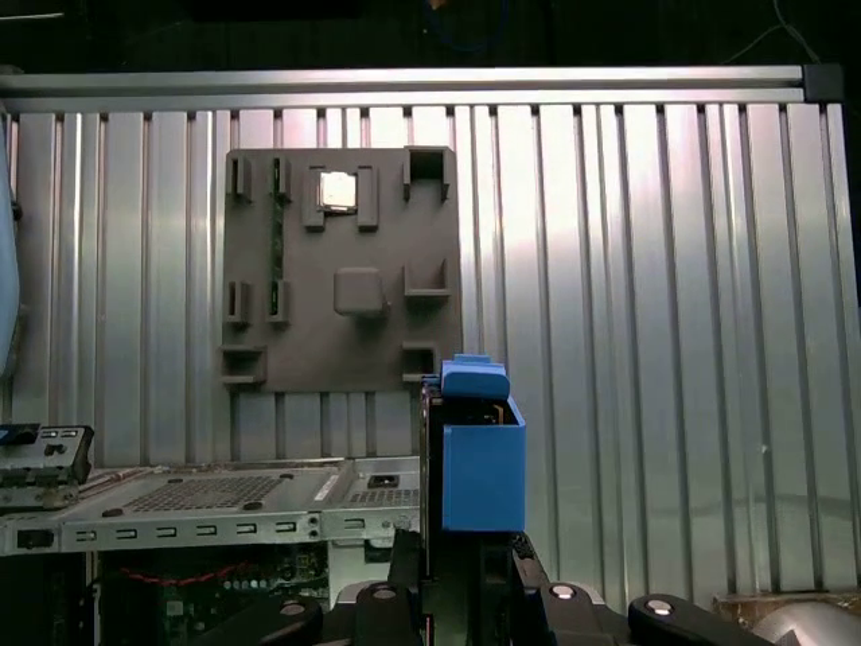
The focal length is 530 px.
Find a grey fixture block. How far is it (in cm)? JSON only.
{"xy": [342, 255], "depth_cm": 46.8}
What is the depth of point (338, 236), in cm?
46.9
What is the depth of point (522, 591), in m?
0.12
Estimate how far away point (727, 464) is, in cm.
47.5
